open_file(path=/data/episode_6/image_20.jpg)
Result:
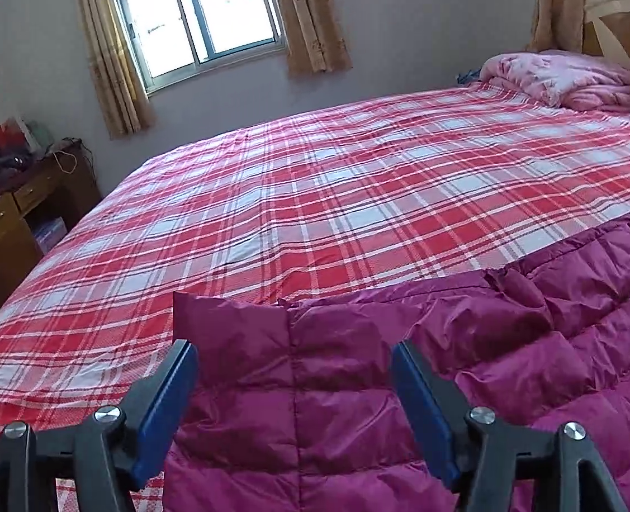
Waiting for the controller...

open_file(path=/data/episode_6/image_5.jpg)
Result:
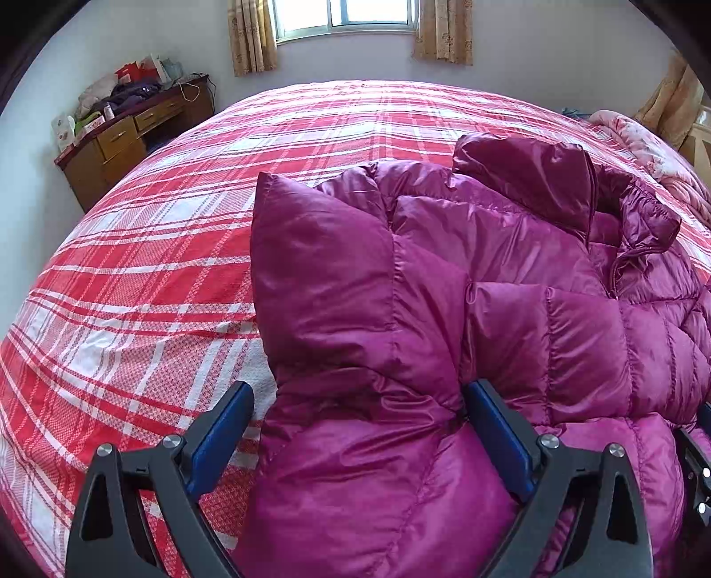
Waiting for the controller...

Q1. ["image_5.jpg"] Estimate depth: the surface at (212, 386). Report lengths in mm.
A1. 118 mm

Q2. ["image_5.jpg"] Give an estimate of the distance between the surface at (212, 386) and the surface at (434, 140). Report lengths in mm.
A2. 341 mm

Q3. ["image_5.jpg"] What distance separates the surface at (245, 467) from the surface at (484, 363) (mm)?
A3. 107 mm

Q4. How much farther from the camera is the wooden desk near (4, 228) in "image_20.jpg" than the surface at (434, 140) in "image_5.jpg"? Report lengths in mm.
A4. 885 mm

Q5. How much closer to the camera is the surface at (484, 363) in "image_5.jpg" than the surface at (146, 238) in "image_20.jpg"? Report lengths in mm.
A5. 445 mm

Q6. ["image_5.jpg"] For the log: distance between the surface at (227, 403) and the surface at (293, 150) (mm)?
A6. 298 mm

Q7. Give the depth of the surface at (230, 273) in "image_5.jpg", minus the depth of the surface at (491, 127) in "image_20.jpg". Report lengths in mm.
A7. -498 mm

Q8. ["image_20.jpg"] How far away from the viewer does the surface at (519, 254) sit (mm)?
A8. 304 mm

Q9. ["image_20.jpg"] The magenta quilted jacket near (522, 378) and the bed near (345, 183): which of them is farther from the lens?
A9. The bed

